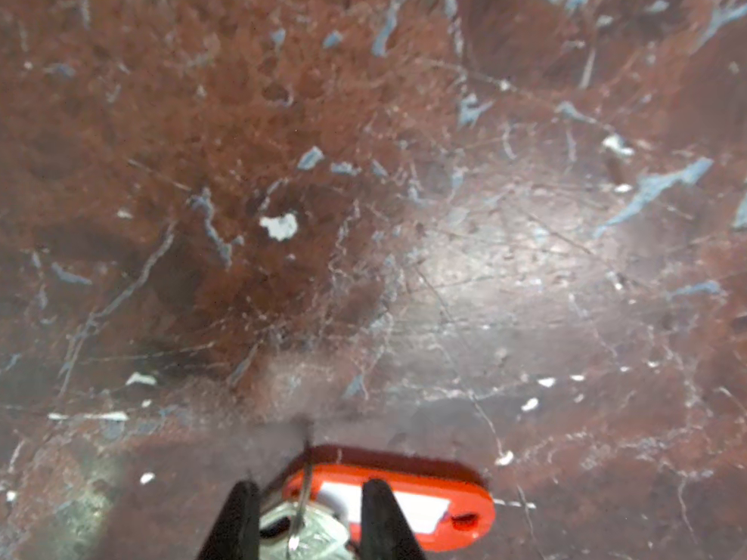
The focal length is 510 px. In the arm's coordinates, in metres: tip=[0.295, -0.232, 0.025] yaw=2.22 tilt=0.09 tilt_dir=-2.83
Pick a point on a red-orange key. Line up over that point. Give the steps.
Red-orange key: pixel (447, 509)
Going straight down, the gripper lands at: (304, 441)
Gap right in the image ≈ 0.032 m
Gap up in the image ≈ -0.018 m
Image right, in the arm's axes = (cos(yaw), sin(yaw)) = (cos(2.22), sin(2.22)) = (-0.605, 0.797)
Image up, in the arm's axes = (-sin(yaw), cos(yaw)) = (-0.797, -0.605)
Move = gap right × image right + gap up × image up = 0.032 × (-0.605, 0.797) + (-0.018) × (-0.797, -0.605) = (-0.005, 0.036) m
Goal = tip + move = (0.295, -0.232) + (-0.005, 0.036) = (0.290, -0.196) m
Distance to move = √((-0.005)² + 0.036²) = 0.036 m
Lined up to begin with (within 0.02 m)? 0.036 ≥ 0.02, so no
